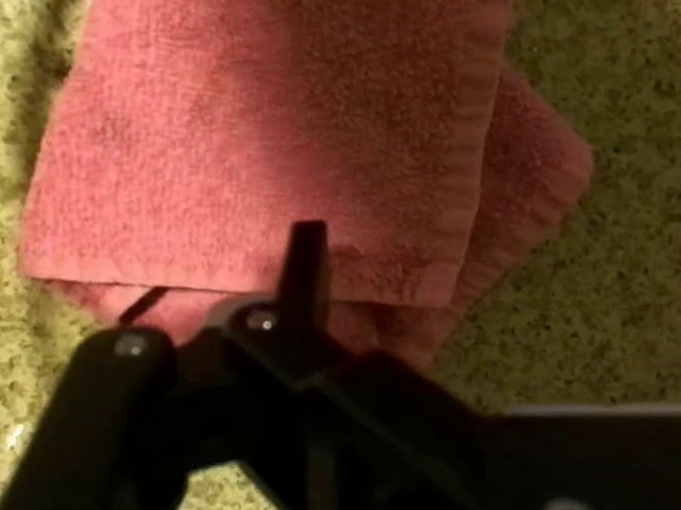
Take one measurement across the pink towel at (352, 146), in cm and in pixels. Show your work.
Actual size ≈ 15.4 cm
Opposite edges: (79, 33), (550, 228)
Size in pixels = √((550 − 79)² + (228 − 33)²) = 510 px
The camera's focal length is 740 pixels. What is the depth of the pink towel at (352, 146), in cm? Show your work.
Distance from the camera = focal length × actual size ÷ size in pixels = 740 × 15.4 ÷ 510 = 22.3 cm
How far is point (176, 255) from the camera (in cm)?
21.4
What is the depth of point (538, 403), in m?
0.28
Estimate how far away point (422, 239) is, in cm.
21.7
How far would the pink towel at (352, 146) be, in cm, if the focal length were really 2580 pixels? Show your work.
Distance from the camera = focal length × actual size ÷ size in pixels = 2580 × 15.4 ÷ 510 = 77.9 cm
